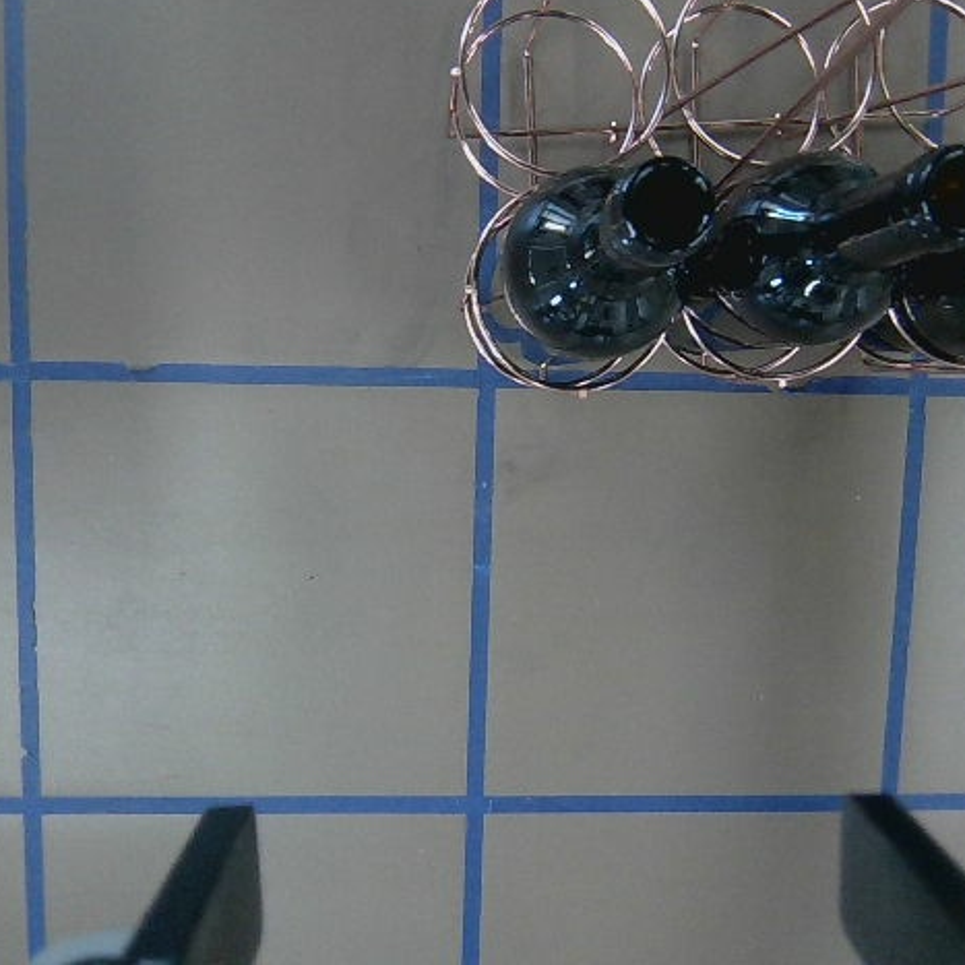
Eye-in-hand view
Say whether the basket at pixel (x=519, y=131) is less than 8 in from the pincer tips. No
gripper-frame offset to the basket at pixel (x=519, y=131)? 0.5 in right, 8.0 in up, 14.1 in forward
